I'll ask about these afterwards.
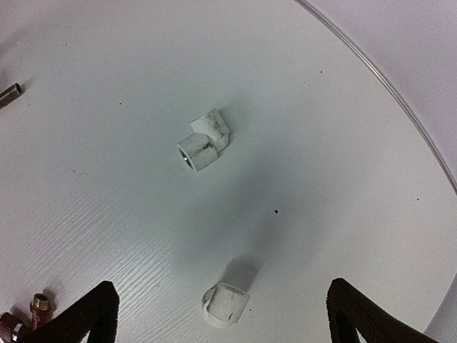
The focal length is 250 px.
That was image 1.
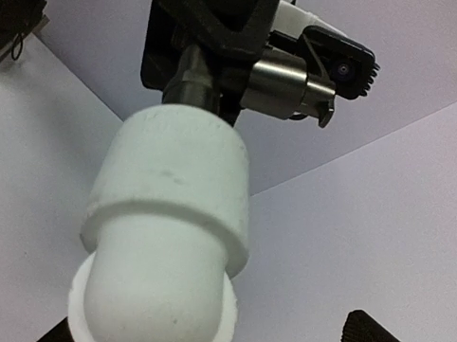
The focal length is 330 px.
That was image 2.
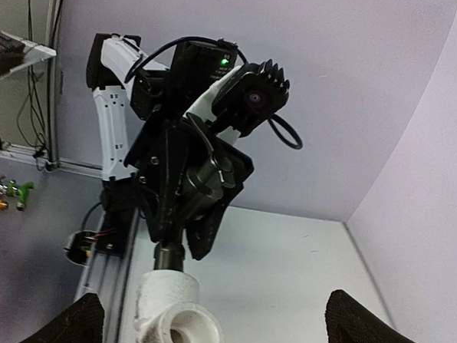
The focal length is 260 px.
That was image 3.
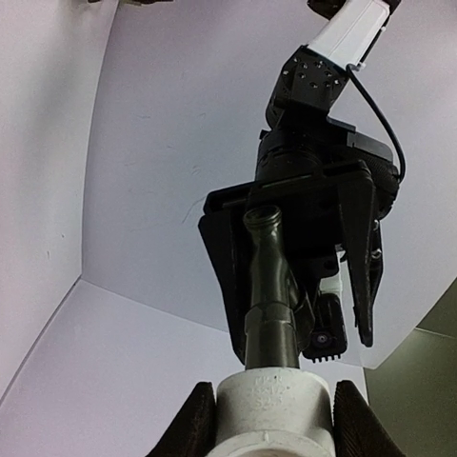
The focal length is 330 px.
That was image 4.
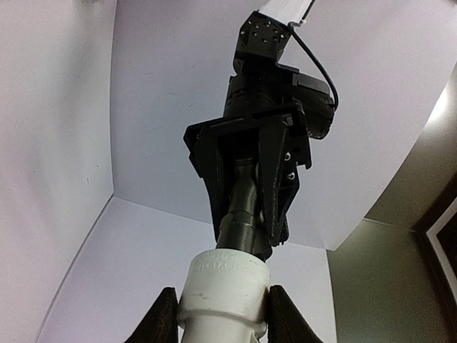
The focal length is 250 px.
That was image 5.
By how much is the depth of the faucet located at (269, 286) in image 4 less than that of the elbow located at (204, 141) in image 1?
12.8 centimetres
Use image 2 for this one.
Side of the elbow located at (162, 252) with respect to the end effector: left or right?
left
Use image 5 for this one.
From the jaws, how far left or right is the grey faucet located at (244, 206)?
1.0 centimetres right
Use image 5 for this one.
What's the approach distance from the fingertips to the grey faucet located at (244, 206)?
5.6 centimetres
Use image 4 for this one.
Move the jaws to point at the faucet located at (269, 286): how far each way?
0.5 centimetres left, 1.5 centimetres up
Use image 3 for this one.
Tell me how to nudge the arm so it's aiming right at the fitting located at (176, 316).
1.9 centimetres left, 1.1 centimetres down
